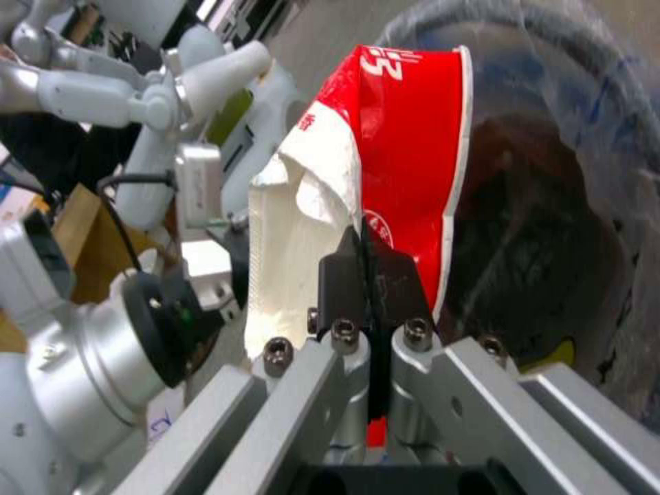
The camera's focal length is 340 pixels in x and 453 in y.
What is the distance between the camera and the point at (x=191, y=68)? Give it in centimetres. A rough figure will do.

84

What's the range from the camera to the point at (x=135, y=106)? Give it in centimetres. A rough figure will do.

79

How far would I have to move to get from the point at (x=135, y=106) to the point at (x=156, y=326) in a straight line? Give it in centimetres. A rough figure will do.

74

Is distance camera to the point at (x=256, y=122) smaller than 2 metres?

Yes.

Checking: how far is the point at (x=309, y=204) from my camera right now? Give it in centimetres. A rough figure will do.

14

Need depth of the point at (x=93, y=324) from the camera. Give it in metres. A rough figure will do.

0.21

